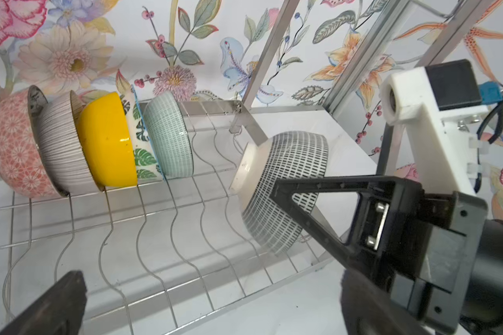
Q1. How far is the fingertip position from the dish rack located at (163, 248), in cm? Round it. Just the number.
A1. 25

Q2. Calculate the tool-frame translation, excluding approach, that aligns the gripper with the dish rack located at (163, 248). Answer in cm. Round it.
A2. left by 6, down by 17

